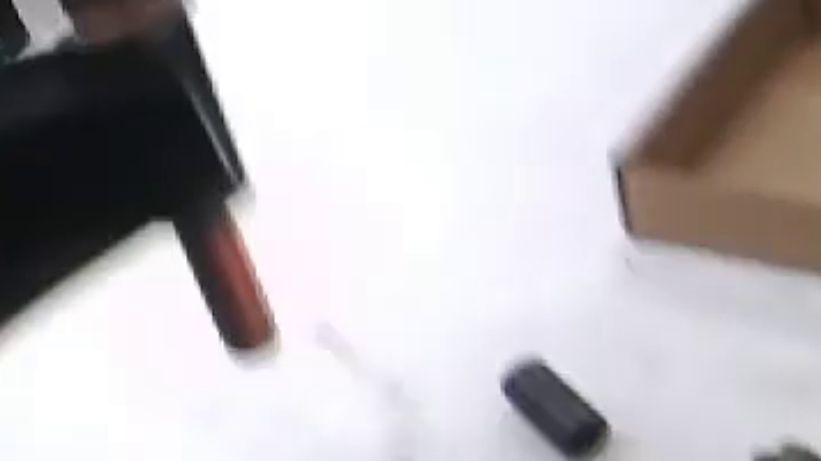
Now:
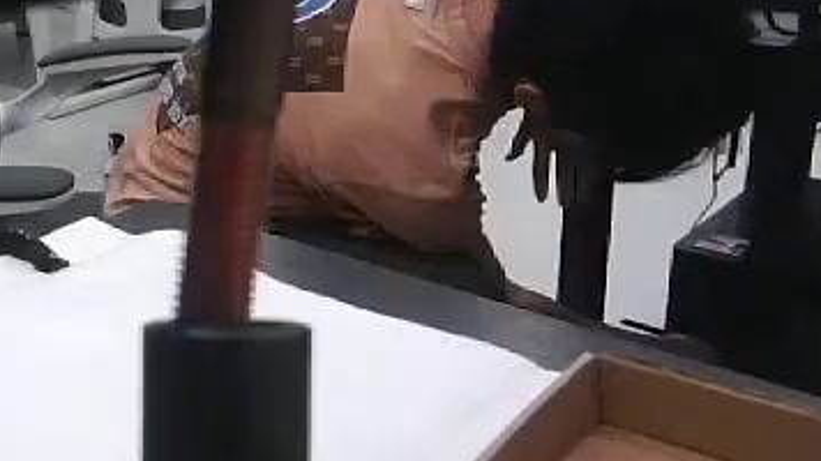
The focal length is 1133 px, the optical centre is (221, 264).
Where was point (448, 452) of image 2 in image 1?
[611, 112]
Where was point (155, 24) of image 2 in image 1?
out of view
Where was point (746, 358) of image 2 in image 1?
out of view
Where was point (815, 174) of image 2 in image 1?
out of view
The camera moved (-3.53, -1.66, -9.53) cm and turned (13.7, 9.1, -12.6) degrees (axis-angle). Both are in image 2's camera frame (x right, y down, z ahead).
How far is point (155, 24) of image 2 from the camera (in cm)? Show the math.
Match in image 1: out of view, so can't triangulate
Depth by eye ≈ 291.2 cm
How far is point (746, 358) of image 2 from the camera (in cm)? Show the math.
Match in image 1: out of view, so can't triangulate
Depth by eye ≈ 169.5 cm
